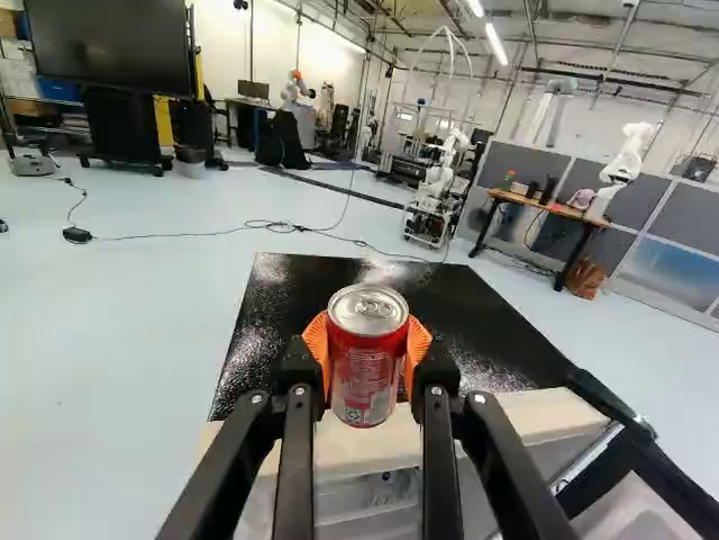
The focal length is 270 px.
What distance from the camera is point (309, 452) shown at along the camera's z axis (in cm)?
10.0

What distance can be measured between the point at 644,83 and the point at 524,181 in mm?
6128

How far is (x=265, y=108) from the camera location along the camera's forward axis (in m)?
5.623

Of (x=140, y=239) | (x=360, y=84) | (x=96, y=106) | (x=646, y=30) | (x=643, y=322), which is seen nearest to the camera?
(x=140, y=239)

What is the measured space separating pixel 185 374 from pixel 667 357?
10.423 ft

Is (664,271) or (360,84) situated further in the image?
(360,84)

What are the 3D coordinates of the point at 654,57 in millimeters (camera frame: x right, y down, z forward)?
(6185, -4979, 5511)

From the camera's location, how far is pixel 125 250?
1817 millimetres

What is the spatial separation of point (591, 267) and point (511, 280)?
756 mm

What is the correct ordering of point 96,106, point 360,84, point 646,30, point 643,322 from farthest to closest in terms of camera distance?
point 360,84 > point 646,30 > point 96,106 > point 643,322

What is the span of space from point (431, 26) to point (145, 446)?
31.773ft

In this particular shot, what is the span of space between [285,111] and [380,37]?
15.289 feet

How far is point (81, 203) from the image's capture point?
2.331 metres

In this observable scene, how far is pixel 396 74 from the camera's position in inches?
291.62

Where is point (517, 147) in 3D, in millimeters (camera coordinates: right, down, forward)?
(1625, -1527, 2981)

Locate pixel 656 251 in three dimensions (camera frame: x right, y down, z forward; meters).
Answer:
(2.854, -0.337, 2.634)

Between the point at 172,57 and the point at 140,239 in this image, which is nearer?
the point at 140,239

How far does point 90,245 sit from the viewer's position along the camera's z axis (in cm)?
178.8

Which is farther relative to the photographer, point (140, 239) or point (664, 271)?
point (664, 271)

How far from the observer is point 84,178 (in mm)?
2852

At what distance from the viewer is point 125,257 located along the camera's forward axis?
1749 mm

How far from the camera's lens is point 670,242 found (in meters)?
2.554

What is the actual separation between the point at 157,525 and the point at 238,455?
99.4 centimetres
